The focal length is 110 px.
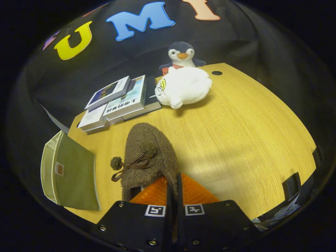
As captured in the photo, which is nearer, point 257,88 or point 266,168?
point 266,168

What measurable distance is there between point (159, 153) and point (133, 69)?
67.0 cm

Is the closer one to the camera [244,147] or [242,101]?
[244,147]

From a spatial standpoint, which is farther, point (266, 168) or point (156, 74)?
point (156, 74)

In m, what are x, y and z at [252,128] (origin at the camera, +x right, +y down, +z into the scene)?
(0.224, 0.007, 0.248)

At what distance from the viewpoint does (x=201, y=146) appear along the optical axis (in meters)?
0.262

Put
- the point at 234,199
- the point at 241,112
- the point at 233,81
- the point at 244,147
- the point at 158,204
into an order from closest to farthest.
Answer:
the point at 158,204 < the point at 234,199 < the point at 244,147 < the point at 241,112 < the point at 233,81

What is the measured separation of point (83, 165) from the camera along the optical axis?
0.274 meters

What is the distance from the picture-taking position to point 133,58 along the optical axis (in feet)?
1.784

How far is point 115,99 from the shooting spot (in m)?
0.426

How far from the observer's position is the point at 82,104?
0.681 metres

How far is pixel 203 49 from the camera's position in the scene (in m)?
0.496

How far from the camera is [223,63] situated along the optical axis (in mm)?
549

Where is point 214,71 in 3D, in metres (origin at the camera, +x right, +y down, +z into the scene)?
(0.232, -0.327, 0.494)

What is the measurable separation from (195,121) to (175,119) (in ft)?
0.205

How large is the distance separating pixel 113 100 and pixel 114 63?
0.346m

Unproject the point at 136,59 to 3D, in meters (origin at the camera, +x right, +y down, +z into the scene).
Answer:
(-0.192, -0.450, 0.549)

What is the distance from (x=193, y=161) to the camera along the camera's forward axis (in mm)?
243

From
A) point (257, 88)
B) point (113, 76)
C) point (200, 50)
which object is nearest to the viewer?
point (257, 88)

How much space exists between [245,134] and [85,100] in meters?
0.947

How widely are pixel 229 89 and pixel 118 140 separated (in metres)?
0.460

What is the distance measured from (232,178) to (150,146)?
7.54 inches

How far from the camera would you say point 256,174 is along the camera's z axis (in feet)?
0.572
